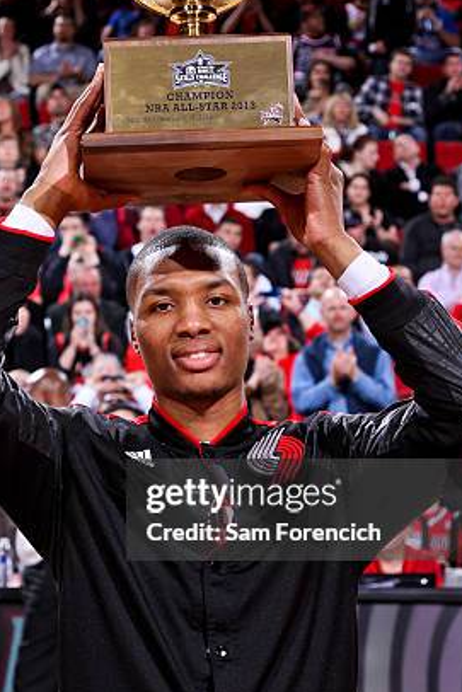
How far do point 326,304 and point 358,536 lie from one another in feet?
17.3

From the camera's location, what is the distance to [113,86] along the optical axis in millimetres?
2536

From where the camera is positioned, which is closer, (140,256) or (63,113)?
(140,256)

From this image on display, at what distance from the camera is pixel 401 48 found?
11.7 m

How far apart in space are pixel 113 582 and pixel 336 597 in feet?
1.10

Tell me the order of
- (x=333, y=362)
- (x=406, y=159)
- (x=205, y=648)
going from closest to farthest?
(x=205, y=648) < (x=333, y=362) < (x=406, y=159)

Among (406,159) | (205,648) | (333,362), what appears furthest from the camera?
(406,159)

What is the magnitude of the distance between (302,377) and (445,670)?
2114 mm

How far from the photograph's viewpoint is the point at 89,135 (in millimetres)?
2495

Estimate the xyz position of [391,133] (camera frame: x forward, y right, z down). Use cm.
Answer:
(1067, 106, -141)

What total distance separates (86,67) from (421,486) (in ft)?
29.1

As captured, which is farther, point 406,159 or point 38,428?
point 406,159

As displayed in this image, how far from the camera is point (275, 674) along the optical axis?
92.0 inches

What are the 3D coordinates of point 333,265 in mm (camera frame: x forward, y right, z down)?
(2473, 158, -125)

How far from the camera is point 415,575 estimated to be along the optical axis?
19.4 ft

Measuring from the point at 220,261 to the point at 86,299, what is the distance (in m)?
5.51

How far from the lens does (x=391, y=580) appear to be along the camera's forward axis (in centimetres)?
593

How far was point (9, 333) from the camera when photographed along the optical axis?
2.40 m

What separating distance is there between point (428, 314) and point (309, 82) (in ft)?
27.0

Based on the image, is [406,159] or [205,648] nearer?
[205,648]

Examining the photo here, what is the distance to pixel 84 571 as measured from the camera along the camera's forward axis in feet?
7.88

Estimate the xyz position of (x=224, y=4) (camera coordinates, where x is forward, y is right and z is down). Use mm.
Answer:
(2883, -12, -615)

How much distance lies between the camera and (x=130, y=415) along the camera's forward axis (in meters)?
6.20
